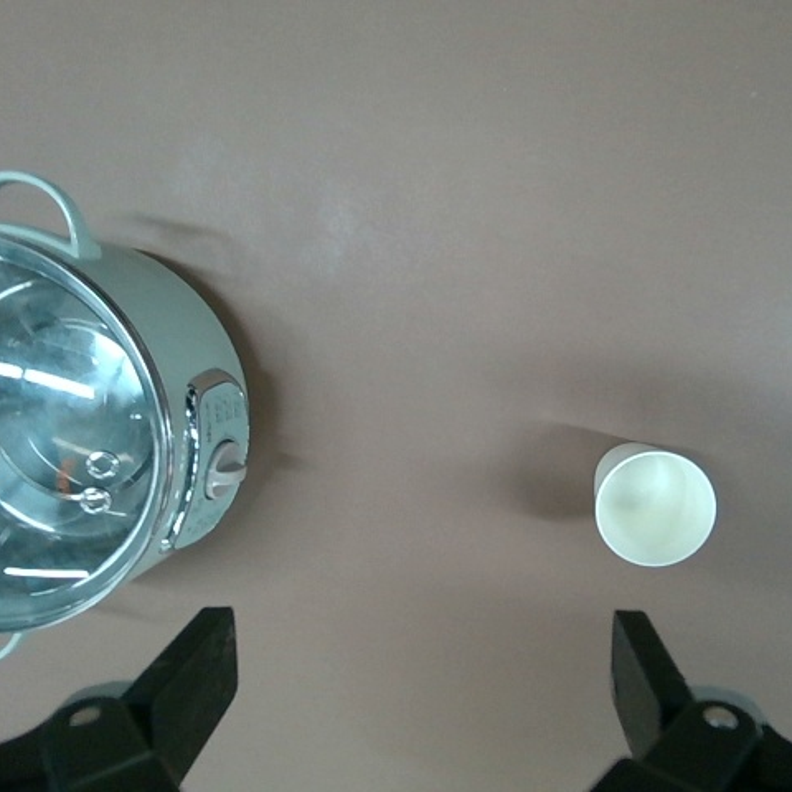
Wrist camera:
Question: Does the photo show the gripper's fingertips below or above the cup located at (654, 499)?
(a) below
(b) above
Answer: a

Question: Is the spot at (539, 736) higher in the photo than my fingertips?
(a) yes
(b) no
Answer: b

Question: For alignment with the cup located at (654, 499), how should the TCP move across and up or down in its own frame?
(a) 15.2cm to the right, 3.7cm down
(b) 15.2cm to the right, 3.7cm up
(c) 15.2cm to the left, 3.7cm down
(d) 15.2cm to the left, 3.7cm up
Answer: a

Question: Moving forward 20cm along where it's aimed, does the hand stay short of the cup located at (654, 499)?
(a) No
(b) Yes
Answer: b

